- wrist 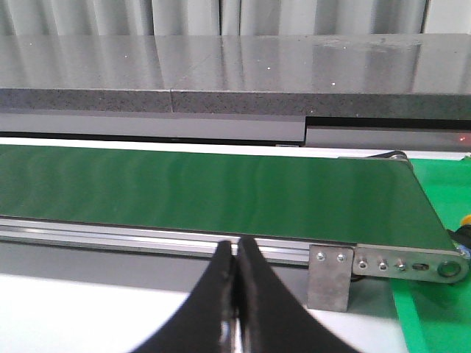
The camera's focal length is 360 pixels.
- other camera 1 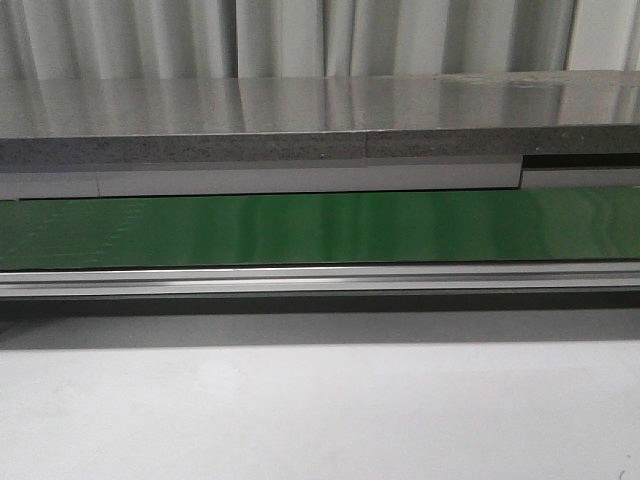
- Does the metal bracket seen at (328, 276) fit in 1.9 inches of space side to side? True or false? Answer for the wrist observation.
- true
